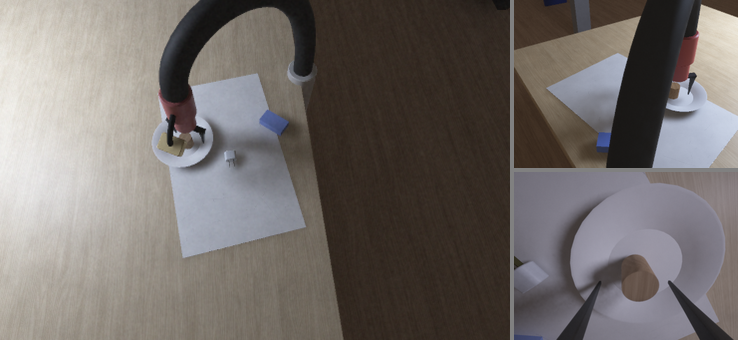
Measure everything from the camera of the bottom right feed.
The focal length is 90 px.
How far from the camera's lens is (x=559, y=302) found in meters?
0.138

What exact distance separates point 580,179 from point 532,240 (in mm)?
84

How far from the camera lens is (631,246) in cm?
10.7

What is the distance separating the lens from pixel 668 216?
9.1cm

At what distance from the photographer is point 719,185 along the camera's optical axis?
9.5cm

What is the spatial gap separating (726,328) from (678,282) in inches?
7.23

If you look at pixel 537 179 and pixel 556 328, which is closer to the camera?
pixel 537 179

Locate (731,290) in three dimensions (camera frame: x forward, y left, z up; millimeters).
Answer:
(150, -170, -56)

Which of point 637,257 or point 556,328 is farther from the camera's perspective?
point 556,328

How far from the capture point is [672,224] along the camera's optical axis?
0.096m

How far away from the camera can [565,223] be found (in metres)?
0.099

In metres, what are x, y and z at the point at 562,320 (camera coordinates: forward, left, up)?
(0.153, 0.105, -0.107)

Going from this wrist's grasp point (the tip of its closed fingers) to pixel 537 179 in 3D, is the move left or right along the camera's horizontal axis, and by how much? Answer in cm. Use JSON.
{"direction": "left", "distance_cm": 9.1}

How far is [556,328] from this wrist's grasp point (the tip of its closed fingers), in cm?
16.6

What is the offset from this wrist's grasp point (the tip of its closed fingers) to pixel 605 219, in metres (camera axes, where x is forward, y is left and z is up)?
(-0.028, 0.029, 0.065)

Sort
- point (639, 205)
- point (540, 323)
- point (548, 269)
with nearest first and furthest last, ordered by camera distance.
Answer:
1. point (639, 205)
2. point (548, 269)
3. point (540, 323)

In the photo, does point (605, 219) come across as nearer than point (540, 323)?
Yes

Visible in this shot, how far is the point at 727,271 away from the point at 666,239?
0.373 feet

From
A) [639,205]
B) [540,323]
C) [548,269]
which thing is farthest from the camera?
[540,323]

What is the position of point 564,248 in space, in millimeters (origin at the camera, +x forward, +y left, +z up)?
(109, 72, 9)

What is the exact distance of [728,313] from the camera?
0.557ft

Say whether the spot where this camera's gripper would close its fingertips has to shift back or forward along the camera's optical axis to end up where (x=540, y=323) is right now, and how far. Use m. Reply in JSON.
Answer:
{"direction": "forward", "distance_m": 0.040}

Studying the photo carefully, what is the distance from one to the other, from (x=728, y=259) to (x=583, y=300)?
214mm

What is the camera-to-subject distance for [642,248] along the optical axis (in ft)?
0.358

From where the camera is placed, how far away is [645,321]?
0.135m

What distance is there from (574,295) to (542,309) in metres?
0.058

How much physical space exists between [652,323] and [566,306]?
14.8 centimetres
